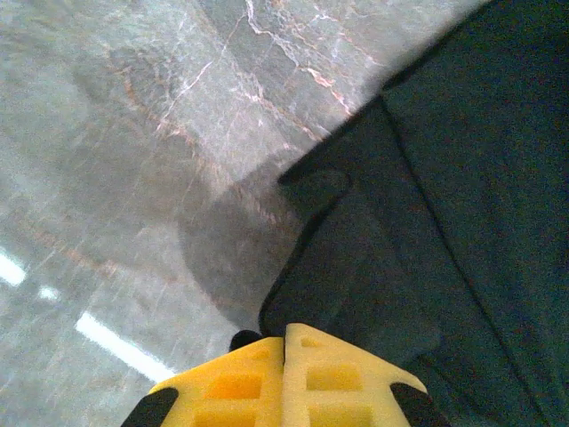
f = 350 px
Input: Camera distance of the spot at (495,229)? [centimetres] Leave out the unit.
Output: 21.5
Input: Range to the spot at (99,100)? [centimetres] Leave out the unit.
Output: 12.1
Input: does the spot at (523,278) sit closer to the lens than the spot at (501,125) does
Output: no
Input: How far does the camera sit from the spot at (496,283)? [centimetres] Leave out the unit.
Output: 23.0
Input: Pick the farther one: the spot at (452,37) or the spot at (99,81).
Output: spot at (452,37)
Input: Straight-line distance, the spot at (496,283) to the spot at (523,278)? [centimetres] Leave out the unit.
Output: 2.4
